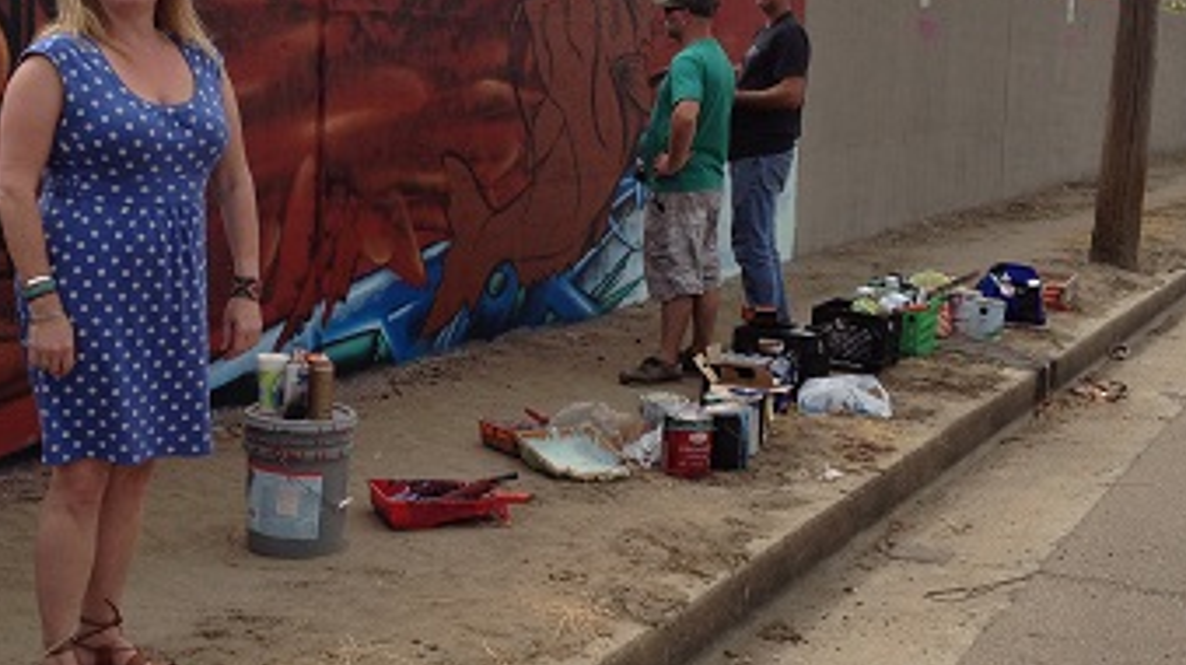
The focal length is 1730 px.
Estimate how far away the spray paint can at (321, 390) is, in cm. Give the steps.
Endpoints: (321, 352), (321, 420)
Real size ≈ 20.1 cm
Size in the image = 420 - 352 = 68 px
Depth = focal length × real size / size in the image = 1730 × 20.1 / 68 = 511.4 cm
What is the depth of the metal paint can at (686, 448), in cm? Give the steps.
Endpoints: (686, 410), (686, 479)
Real size ≈ 25.4 cm
Size in the image = 479 - 410 = 69 px
Depth = focal length × real size / size in the image = 1730 × 25.4 / 69 = 636.8 cm
